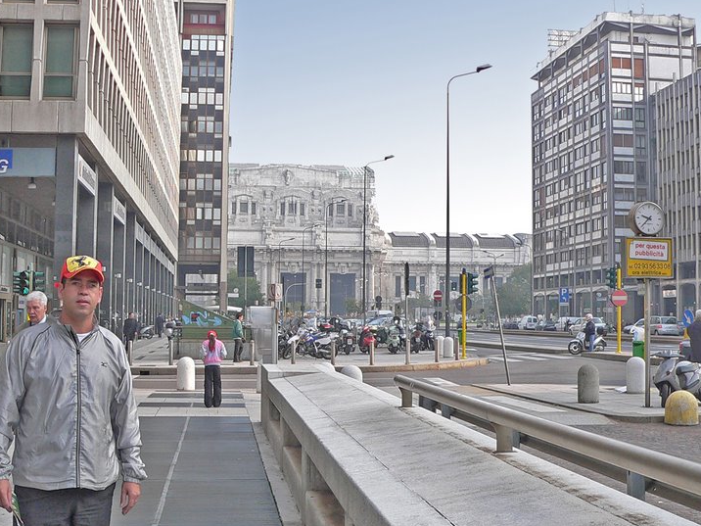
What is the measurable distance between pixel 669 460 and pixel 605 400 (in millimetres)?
14730

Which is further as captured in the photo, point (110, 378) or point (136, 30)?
point (136, 30)

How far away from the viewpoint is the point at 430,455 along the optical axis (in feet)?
19.0

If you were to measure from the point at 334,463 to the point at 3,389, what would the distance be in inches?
81.6

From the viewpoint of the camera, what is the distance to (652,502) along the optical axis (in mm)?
8193

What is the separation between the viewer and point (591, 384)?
1769 centimetres

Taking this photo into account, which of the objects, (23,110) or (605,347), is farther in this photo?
(605,347)

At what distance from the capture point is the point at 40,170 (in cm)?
2977

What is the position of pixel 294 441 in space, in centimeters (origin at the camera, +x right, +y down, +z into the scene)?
(-53, 169, 978)

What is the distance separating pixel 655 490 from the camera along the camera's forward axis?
4.51 m

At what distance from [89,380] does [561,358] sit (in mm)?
32309

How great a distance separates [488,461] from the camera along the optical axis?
5.45 m

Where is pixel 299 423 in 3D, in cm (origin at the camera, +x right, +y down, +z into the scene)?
(-40, 124, 793)

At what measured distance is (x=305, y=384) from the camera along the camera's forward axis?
11425 mm

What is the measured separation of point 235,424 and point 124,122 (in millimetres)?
29056

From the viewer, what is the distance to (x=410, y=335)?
4093 centimetres

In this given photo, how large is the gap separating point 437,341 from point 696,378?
1519 centimetres

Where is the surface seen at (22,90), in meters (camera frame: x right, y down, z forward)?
(-9.64, -5.06, 29.99)

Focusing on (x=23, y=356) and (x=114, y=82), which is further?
(x=114, y=82)

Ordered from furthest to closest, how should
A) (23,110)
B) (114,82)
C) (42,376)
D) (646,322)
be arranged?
1. (114,82)
2. (23,110)
3. (646,322)
4. (42,376)

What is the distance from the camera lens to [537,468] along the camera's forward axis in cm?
525

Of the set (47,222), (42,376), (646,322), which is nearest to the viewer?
(42,376)

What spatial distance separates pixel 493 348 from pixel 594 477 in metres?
35.8
